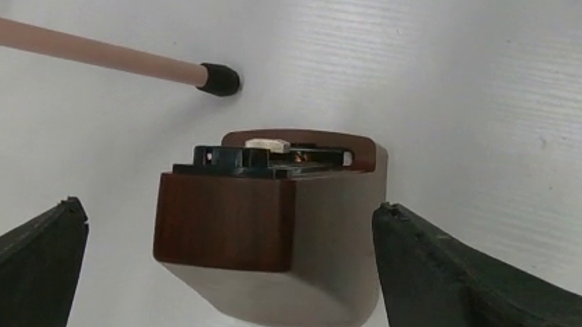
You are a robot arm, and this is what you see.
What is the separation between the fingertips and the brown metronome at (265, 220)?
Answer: 1.1 cm.
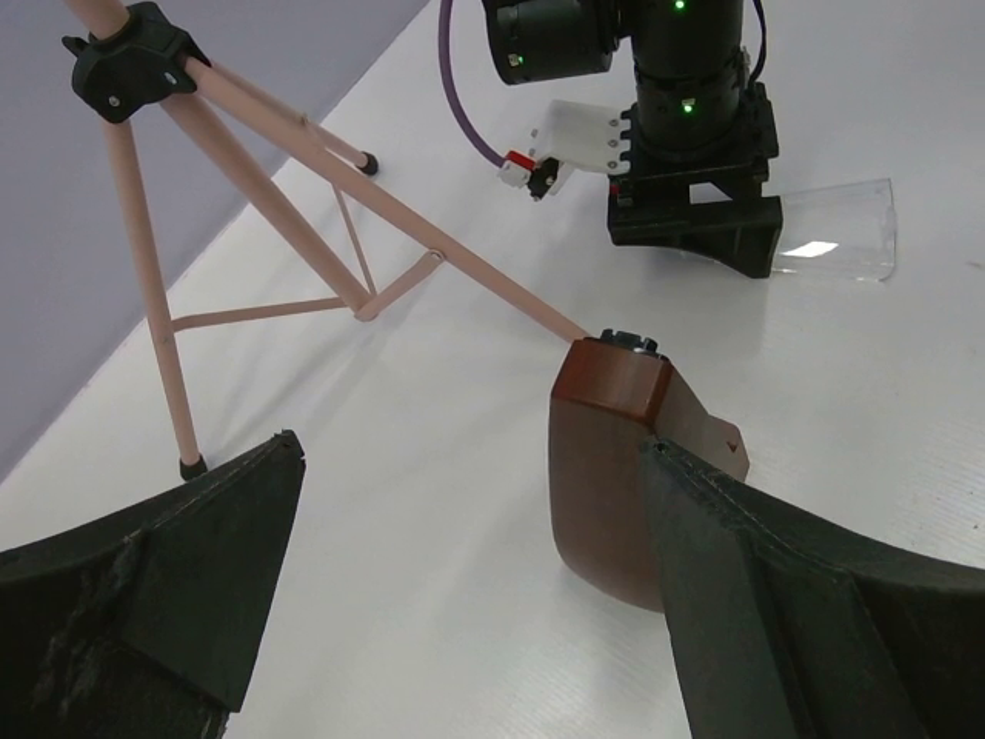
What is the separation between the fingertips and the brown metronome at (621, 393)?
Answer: 7.8 cm.
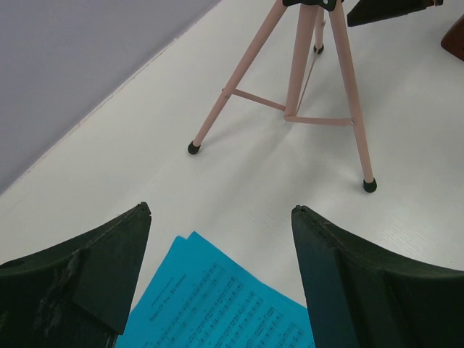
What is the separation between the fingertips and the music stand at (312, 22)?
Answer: 25.8 cm.
